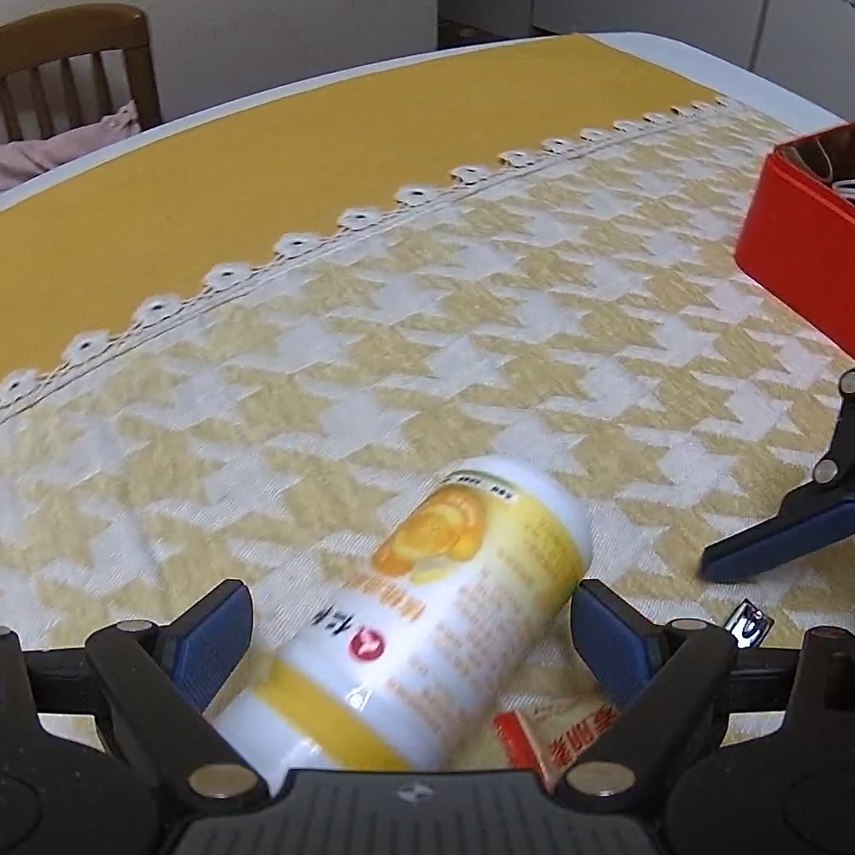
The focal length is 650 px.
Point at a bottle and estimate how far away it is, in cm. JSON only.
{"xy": [402, 665], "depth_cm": 12.4}
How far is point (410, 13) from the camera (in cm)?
112.6
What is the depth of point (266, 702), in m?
0.12
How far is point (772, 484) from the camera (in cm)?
20.5
